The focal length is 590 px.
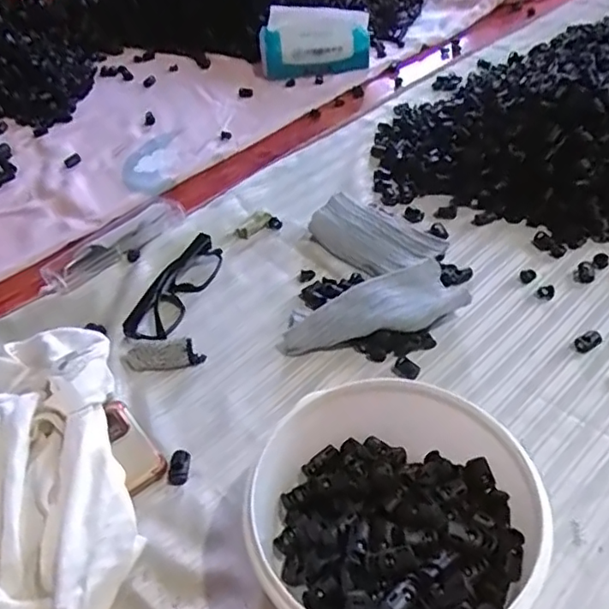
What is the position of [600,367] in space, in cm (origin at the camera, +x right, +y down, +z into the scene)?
(23.7, 5.0, 47.2)

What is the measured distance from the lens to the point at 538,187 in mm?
613

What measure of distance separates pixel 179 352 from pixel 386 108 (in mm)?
511

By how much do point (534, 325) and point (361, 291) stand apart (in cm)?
15.3

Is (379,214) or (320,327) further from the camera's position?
(379,214)

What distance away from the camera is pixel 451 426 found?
39.9 centimetres

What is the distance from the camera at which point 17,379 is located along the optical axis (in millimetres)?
484

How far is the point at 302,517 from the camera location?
0.378 m

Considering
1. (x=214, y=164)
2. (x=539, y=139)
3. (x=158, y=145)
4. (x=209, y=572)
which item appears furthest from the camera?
(x=158, y=145)

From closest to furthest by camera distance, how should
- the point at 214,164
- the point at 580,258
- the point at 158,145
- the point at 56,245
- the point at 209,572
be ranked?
the point at 209,572 → the point at 580,258 → the point at 56,245 → the point at 214,164 → the point at 158,145

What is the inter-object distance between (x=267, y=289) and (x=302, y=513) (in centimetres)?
25.1

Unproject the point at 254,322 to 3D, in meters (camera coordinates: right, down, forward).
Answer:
(-0.046, 0.017, 0.546)

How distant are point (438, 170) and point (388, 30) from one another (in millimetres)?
473

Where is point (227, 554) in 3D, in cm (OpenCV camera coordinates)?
(-5.1, 16.6, 38.6)

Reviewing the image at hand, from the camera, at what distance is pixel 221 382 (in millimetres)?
500

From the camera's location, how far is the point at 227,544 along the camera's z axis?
0.391 metres

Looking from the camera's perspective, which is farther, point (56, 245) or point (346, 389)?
point (56, 245)

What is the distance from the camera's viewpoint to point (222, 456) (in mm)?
444

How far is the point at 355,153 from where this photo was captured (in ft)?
2.469

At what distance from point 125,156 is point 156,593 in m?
0.663

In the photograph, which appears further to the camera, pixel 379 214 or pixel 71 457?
pixel 379 214

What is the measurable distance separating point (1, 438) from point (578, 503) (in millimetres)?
408

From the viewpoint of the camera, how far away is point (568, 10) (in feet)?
3.543
